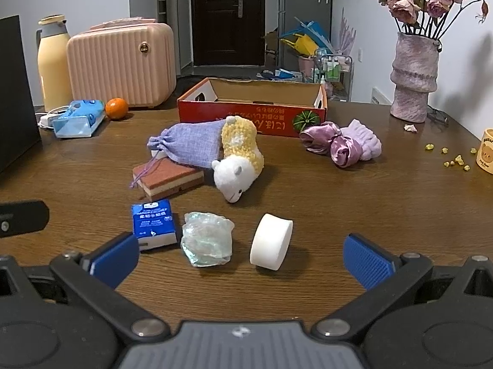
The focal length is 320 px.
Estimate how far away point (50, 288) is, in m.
0.075
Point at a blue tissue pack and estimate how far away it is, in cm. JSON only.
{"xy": [153, 223], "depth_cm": 38.8}
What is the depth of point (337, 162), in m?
0.552
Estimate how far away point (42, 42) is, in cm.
79.4
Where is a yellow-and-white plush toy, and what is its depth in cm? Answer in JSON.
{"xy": [239, 159], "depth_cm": 47.0}
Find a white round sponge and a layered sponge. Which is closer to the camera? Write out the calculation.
White round sponge: pixel (271, 241), depth ~ 32.4 cm
Layered sponge: pixel (169, 179), depth ~ 47.5 cm
Depths: 32.4 < 47.5
Answer: white round sponge
